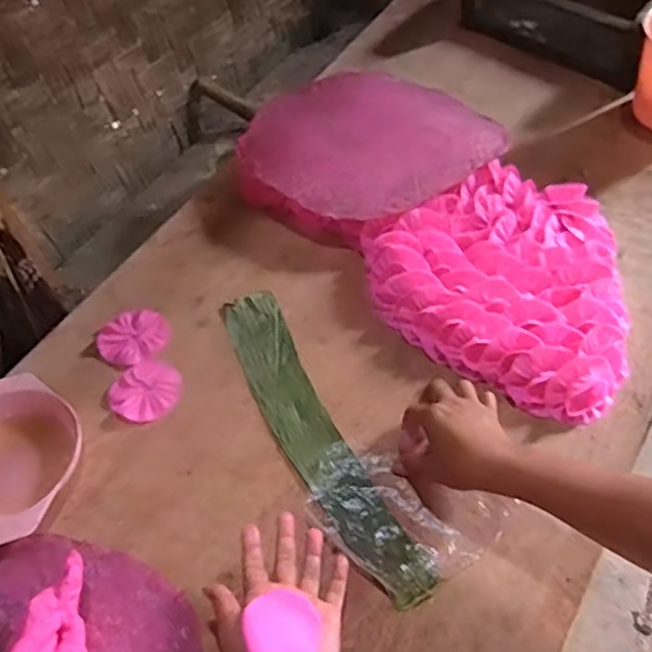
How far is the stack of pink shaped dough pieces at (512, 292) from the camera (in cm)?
74.3
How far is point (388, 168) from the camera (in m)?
0.832
